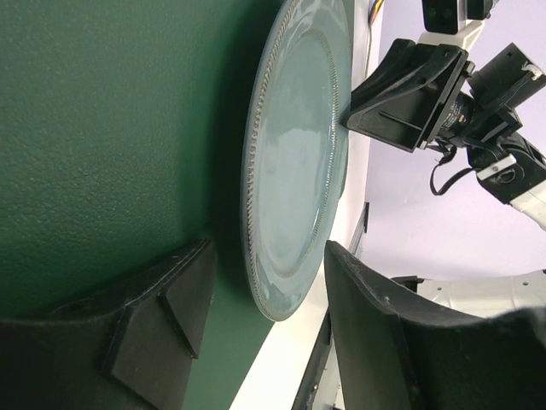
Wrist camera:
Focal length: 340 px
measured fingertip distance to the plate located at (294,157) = 10.2 cm
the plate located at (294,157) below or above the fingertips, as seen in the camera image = above
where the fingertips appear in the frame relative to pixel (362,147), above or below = below
